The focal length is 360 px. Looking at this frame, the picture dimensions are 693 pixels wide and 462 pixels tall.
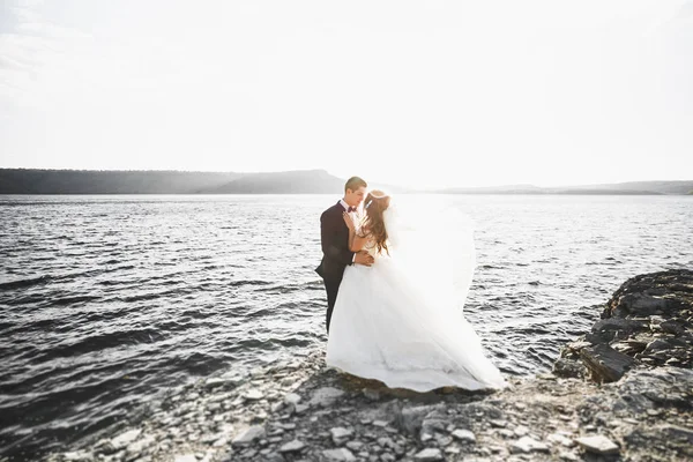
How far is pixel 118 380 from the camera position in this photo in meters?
7.71

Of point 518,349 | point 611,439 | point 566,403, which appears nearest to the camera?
point 611,439

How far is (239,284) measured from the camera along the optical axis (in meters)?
16.6

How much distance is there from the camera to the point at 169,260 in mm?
22078

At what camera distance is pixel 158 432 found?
222 inches

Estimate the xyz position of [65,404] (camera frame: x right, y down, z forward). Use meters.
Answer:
(-5.20, 3.22, 6.75)

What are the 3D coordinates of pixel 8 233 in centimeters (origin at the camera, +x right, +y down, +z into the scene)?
(-3248, 28, 3506)

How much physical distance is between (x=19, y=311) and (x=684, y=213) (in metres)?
104

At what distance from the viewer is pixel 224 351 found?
9227 millimetres

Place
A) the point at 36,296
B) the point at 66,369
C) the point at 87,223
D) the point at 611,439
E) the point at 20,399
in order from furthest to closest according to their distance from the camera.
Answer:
the point at 87,223 → the point at 36,296 → the point at 66,369 → the point at 20,399 → the point at 611,439

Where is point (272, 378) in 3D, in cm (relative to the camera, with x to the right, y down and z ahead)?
(-153, 302, 747)

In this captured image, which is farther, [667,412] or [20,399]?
[20,399]

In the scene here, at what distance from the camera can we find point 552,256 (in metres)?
25.1

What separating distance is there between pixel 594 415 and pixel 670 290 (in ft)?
34.9

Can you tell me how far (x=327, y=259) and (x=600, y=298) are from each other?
44.6ft

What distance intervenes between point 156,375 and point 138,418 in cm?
176

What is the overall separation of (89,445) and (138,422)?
72 centimetres

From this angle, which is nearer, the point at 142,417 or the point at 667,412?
the point at 667,412

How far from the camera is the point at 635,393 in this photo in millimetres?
5574

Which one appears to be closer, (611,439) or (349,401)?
(611,439)

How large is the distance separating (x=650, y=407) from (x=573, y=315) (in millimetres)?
8494

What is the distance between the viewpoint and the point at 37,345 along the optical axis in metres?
9.48

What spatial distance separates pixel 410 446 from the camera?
4770 mm
